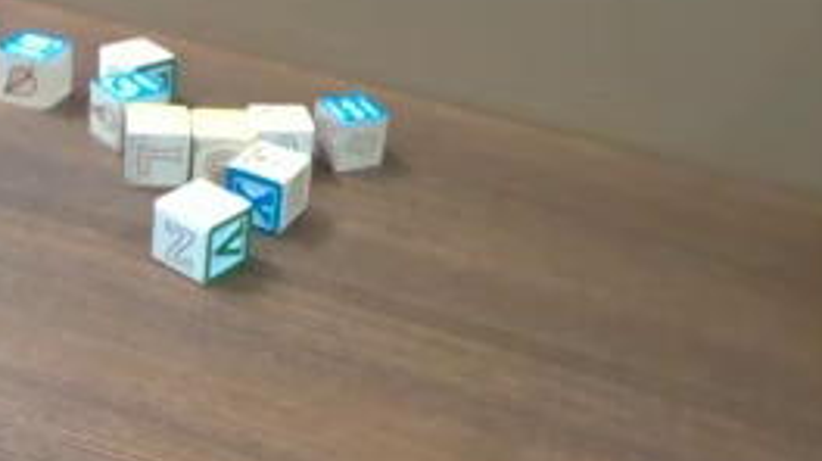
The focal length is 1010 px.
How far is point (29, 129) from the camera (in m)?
0.524
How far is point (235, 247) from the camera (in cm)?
43.4
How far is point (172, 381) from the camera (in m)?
0.374
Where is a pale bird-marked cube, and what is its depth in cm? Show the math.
Location: (200, 228)
Opposite edges: (202, 182), (202, 281)
Span in pixels = 281 - 182 = 99 px
Actual span ≈ 4.3 cm
Depth = focal length * actual span / span in pixels = 1010 * 4.3 / 99 = 43.9 cm
